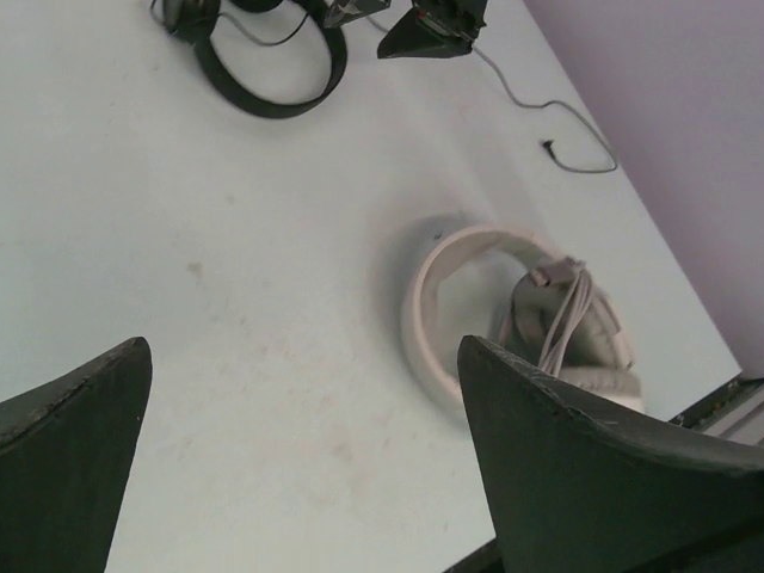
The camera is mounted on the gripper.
Reading the picture like a line of English text, which of the black on-ear headphones near (263, 108) or the white headset near (561, 322) would you reach last?
The white headset
If the camera were centred on the white headset near (561, 322) and should pan to centre the black on-ear headphones near (263, 108), which pan direction would be an error, right or left?
Right
Rotate this image 180 degrees: would the white headset near (561, 322) then appear higher than the black on-ear headphones near (263, 108)?
Yes
